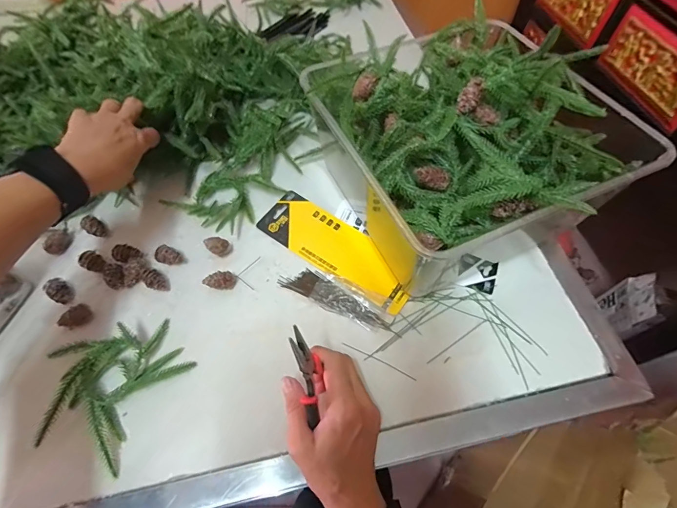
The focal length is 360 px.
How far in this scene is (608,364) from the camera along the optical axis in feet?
1.290

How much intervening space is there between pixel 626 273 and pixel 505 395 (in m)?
0.994

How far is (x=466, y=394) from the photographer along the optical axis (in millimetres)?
377

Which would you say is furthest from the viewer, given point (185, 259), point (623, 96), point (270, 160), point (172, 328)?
point (623, 96)

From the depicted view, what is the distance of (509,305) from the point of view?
1.410 feet

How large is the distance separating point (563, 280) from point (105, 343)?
0.538 meters

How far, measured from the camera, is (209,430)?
0.373m

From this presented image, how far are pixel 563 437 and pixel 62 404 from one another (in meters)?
0.840

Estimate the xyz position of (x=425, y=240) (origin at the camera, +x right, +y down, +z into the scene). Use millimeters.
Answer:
(85, -13, 350)

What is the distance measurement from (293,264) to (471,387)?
24.9cm

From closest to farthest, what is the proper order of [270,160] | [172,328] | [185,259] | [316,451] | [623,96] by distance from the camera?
1. [316,451]
2. [172,328]
3. [185,259]
4. [270,160]
5. [623,96]

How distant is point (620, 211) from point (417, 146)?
3.639 feet

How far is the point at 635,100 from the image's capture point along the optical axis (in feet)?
2.525

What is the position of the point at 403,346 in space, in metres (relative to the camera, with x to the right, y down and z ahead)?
(0.074, 0.104, 0.406)

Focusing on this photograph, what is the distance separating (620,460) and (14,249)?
896 mm

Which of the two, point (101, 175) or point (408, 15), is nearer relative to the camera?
point (101, 175)

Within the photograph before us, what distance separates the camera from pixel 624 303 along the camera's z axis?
1007 millimetres

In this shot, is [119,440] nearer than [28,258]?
Yes

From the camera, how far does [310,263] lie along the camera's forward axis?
46.2 cm

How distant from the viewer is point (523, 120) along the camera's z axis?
1.237 feet

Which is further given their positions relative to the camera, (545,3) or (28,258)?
(545,3)

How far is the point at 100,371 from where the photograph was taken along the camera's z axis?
386mm

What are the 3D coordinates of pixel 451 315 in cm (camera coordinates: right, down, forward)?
(13.3, 7.3, 42.3)
